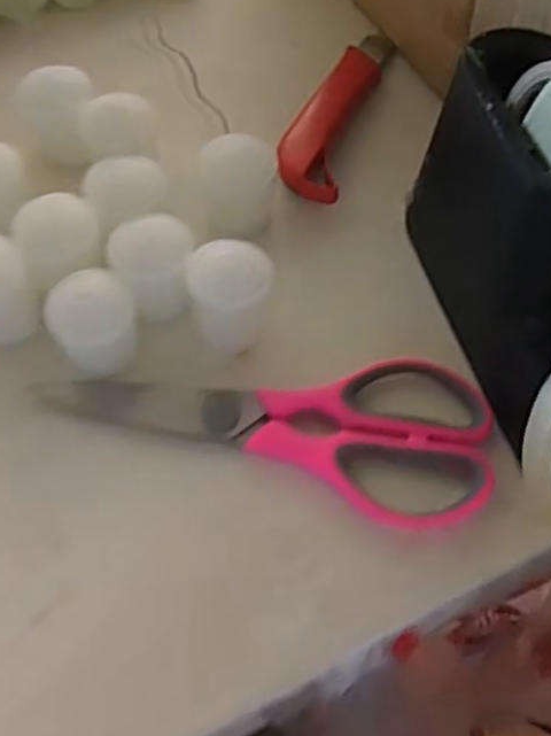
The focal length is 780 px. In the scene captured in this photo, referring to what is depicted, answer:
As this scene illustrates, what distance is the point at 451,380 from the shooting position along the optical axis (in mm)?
352

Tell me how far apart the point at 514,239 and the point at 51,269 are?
8.00 inches

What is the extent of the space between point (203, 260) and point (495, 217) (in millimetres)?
125

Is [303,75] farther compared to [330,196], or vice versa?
[303,75]

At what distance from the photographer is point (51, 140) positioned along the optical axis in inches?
15.82

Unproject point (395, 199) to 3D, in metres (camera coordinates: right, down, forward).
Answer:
(0.065, -0.091, 0.419)

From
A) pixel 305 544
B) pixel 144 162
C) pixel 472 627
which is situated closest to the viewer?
pixel 305 544

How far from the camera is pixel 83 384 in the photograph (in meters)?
0.353

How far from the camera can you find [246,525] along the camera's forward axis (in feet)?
1.062

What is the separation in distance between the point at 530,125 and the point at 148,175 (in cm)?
17.5

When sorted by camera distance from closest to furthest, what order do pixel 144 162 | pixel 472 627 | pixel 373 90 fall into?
pixel 144 162, pixel 373 90, pixel 472 627

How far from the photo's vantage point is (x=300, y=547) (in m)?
0.319

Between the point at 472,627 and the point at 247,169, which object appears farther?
the point at 472,627

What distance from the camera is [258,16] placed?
0.504 meters

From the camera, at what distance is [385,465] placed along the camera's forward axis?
337mm

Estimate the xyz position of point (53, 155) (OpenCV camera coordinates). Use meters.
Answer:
(-0.116, -0.111, 0.406)

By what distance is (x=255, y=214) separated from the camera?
391 mm

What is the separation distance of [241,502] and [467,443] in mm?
101

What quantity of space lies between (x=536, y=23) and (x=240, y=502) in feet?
0.827

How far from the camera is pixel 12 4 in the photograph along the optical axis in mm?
476

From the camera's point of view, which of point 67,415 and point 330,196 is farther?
point 330,196

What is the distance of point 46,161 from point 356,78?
7.14 inches

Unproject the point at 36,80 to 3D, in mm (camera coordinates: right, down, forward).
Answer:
(-121, -145, 393)
